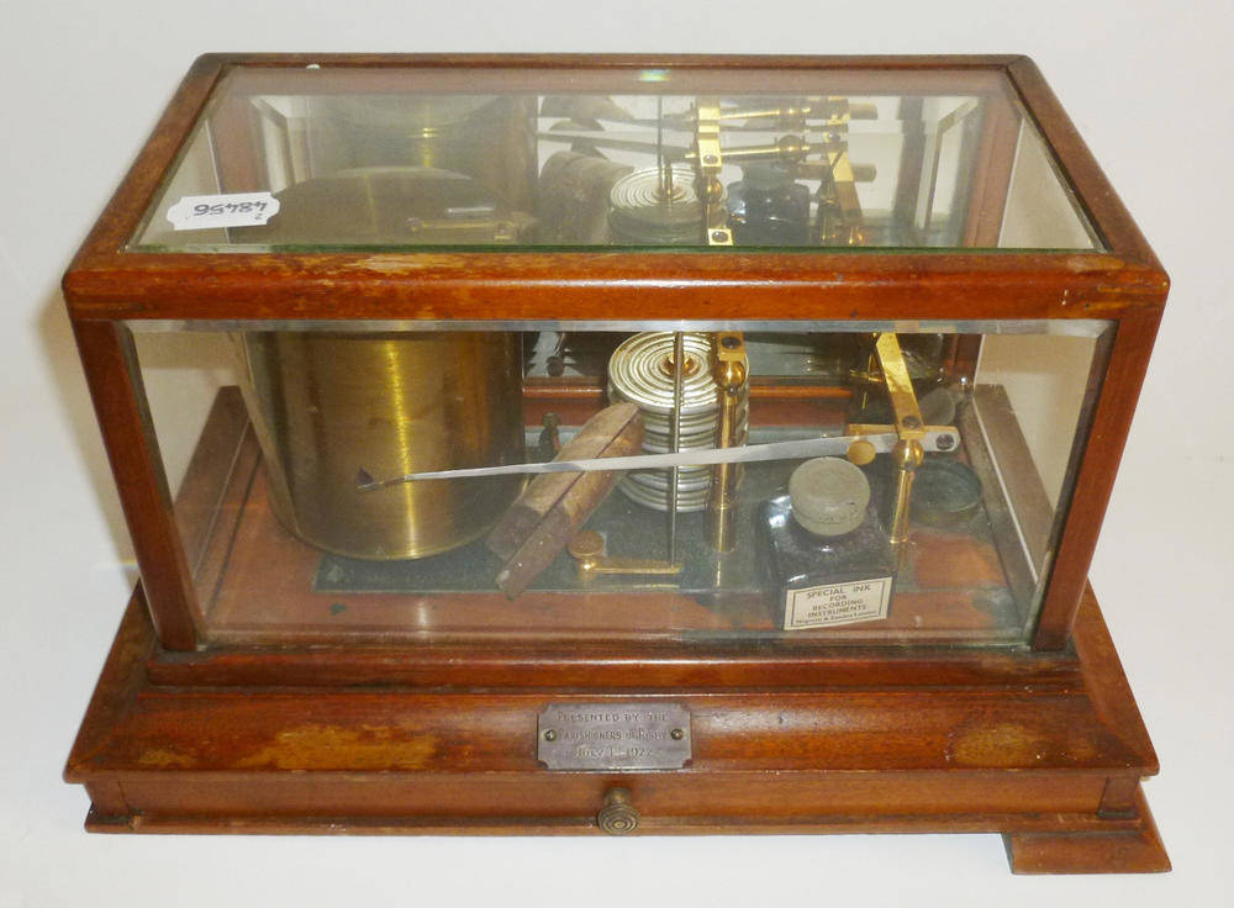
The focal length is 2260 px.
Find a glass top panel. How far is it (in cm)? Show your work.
Location: (617, 163)
Edges: (180, 163), (1054, 163)
Apparent size = 1054 - 180 = 874 px
True size ≈ 28.8 cm
Distance from the camera = focal length × true size / apparent size = 2260 × 28.8 / 874 = 74.5 cm
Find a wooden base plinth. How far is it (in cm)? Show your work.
Location: (732, 782)
Edges: (80, 738), (1154, 760)
Apparent size = √((1154 - 80)² + (760 - 738)²) = 1074 px
True size ≈ 35.1 cm
Distance from the camera = focal length × true size / apparent size = 2260 × 35.1 / 1074 = 73.9 cm
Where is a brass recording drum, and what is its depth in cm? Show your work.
Location: (385, 381)
Edges: (385, 167), (385, 555)
Apparent size = 555 - 167 = 388 px
True size ≈ 12.6 cm
Distance from the camera = focal length × true size / apparent size = 2260 × 12.6 / 388 = 73.4 cm
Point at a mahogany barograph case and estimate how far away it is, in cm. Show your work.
Location: (620, 454)
Edges: (101, 425), (1108, 476)
Apparent size = √((1108 - 101)² + (476 - 425)²) = 1008 px
True size ≈ 33.0 cm
Distance from the camera = focal length × true size / apparent size = 2260 × 33.0 / 1008 = 74.0 cm
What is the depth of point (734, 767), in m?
0.726
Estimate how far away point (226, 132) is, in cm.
74.6
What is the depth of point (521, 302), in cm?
65.7
